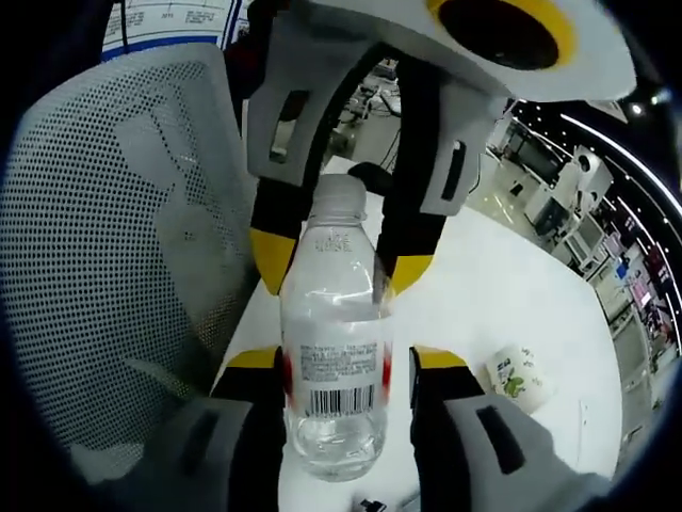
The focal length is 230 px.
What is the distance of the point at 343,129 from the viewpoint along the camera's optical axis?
264.4cm

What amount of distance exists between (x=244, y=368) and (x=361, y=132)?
72.93 inches

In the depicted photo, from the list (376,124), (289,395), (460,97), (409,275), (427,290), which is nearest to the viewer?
(460,97)

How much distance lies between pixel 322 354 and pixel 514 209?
4169mm

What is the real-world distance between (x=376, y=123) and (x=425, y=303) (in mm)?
1673

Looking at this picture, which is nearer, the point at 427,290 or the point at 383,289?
the point at 383,289

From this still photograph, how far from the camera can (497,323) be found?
25.0 cm

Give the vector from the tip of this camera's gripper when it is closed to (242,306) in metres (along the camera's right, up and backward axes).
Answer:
(-0.110, 0.003, -0.068)

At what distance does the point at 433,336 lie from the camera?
0.216 metres

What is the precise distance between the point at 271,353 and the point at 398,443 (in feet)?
0.467

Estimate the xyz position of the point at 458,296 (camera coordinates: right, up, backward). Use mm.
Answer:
(150, -58, -267)

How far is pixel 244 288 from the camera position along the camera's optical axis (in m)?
0.203

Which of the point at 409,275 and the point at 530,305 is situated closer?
the point at 409,275

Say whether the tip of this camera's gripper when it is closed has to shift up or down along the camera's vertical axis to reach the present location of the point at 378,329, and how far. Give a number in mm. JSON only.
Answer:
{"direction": "up", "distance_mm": 23}

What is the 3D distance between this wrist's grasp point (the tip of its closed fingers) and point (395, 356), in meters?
0.084

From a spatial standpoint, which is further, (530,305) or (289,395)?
(530,305)

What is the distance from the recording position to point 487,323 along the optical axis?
0.247 m

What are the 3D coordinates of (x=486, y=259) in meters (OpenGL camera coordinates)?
(0.251, -0.013, -0.346)

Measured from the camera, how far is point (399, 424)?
0.146m

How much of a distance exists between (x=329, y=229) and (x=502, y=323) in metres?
0.298

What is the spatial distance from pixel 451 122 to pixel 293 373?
11.8 centimetres

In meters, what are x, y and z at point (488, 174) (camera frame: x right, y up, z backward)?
(1.268, 0.689, -1.623)

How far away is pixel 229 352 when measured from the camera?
0.501 feet

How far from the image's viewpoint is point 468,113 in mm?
65

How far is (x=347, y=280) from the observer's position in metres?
0.092

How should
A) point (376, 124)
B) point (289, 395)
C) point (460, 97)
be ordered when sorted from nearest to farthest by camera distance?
point (460, 97)
point (289, 395)
point (376, 124)

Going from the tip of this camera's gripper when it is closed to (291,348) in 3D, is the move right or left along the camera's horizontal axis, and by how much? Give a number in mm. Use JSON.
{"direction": "left", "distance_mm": 33}
